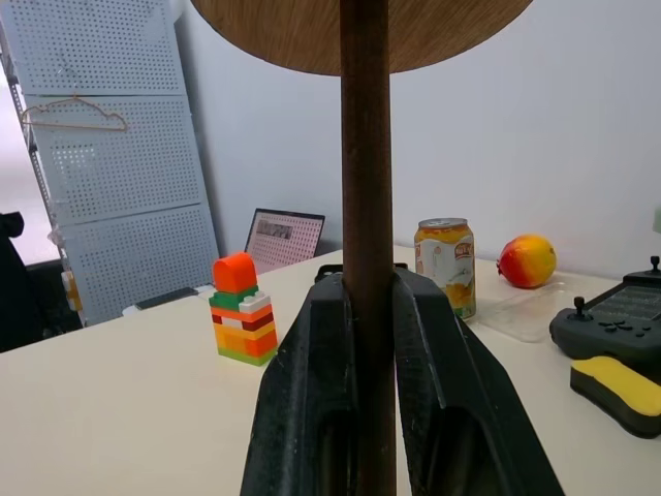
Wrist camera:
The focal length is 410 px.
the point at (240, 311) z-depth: 40.9 centimetres
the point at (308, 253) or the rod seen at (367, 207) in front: The rod seen at (367, 207)
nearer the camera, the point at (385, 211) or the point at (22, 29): The point at (385, 211)
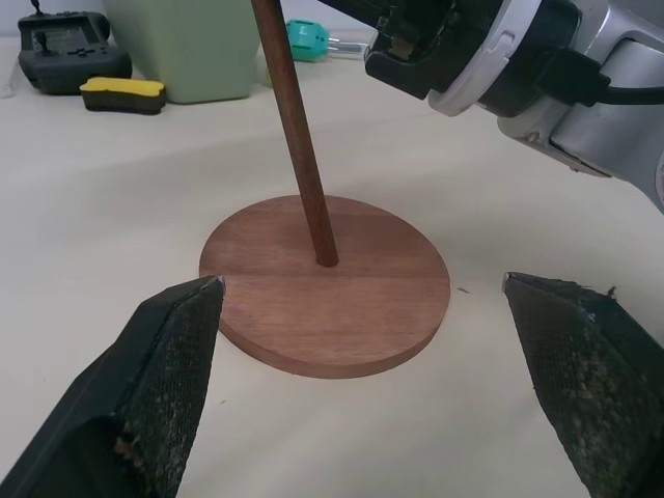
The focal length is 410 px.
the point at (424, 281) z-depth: 22.7 centimetres
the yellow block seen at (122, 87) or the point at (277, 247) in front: The point at (277, 247)
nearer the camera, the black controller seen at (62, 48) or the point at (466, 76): The point at (466, 76)
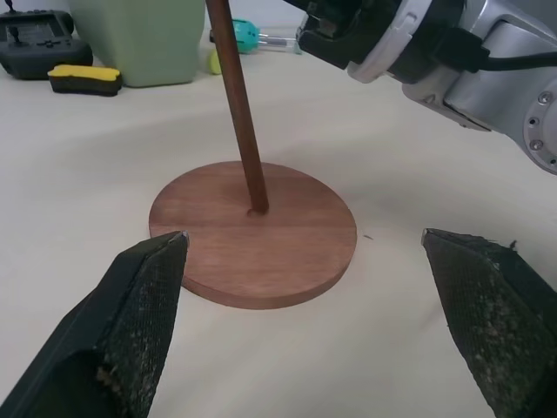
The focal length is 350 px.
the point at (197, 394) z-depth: 14.4 centimetres
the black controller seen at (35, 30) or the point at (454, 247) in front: The point at (454, 247)
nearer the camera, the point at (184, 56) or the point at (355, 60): The point at (355, 60)
